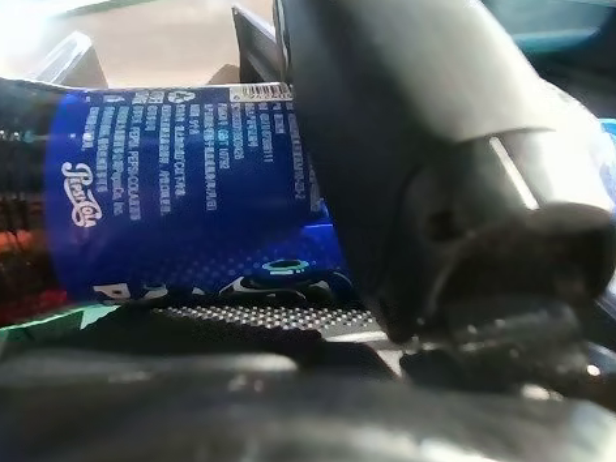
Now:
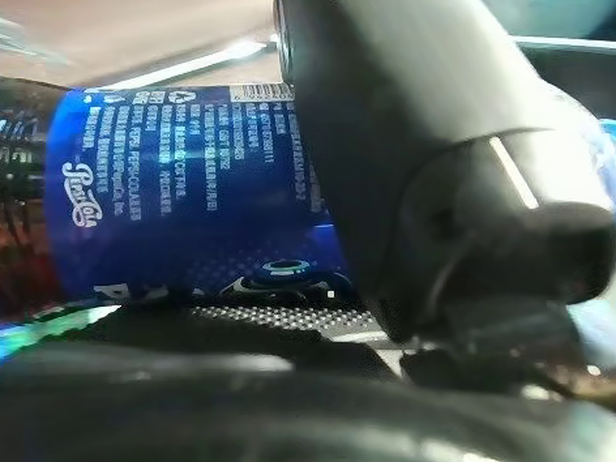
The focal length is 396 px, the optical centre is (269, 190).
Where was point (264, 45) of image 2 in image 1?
out of view
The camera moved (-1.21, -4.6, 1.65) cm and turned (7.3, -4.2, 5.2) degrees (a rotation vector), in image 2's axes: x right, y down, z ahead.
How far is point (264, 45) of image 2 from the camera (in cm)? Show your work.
Same point in image 1: out of view, so can't triangulate
Depth by eye ≈ 129.5 cm
